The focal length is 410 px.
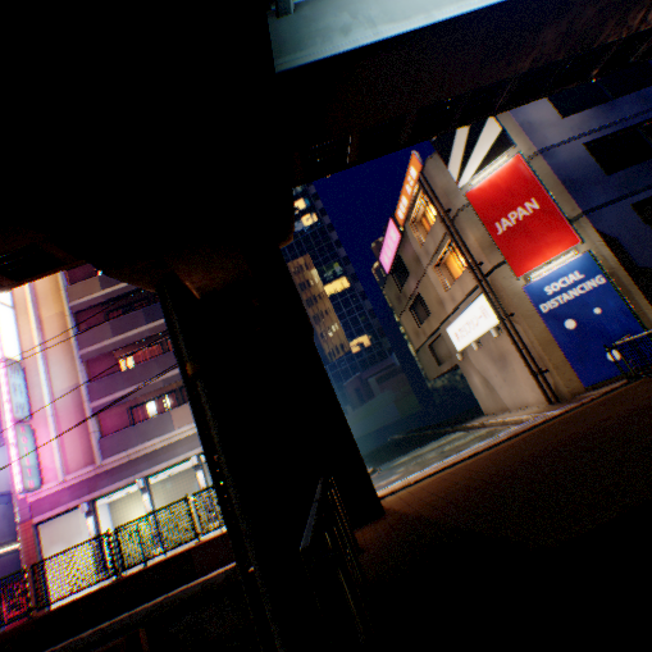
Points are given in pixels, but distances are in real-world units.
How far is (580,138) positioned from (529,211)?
140 inches

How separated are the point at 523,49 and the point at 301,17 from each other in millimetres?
5018

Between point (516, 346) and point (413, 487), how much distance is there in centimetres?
916

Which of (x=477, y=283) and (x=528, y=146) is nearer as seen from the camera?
(x=528, y=146)

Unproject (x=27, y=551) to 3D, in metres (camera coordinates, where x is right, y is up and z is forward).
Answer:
(-14.70, -11.02, 21.01)

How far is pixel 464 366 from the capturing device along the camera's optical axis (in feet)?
80.4

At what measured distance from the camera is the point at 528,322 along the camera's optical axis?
16.4 m

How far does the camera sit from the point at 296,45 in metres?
6.90

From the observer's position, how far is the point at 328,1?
7.19 meters

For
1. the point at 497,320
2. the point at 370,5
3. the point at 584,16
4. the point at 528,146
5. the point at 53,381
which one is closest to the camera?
the point at 370,5

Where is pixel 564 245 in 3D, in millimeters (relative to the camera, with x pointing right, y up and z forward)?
(8959, 3069, 15280)

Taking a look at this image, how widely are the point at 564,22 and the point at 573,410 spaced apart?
9.60 metres

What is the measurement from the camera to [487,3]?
23.4 feet

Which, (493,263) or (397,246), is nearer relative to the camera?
(493,263)

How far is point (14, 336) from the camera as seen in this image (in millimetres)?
23262

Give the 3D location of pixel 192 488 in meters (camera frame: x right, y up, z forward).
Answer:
(-9.06, -10.95, 28.76)

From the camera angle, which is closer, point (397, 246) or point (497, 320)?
point (497, 320)

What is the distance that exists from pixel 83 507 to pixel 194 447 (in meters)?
5.84

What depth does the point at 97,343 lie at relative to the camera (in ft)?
77.5

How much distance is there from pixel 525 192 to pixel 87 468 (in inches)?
970

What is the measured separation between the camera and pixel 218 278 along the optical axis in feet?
31.6

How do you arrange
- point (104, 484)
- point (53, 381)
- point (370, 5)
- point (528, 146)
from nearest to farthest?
point (370, 5)
point (528, 146)
point (104, 484)
point (53, 381)

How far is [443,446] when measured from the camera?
20.2 metres
